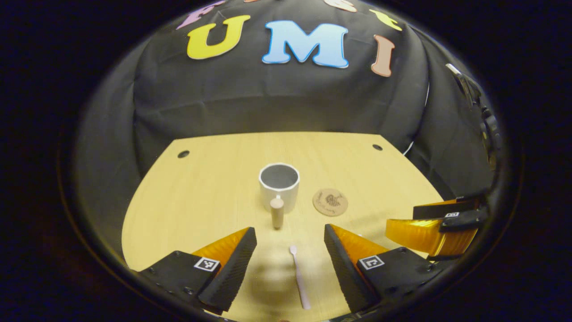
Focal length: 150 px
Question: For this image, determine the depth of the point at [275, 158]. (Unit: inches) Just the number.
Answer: 21.5

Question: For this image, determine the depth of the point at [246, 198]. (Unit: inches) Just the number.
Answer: 14.9

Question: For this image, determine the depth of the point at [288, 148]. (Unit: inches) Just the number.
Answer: 23.6

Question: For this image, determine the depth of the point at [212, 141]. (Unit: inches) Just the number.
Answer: 25.7

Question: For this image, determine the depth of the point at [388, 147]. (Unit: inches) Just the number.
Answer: 25.8

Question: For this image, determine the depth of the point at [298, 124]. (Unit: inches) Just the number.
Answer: 28.0

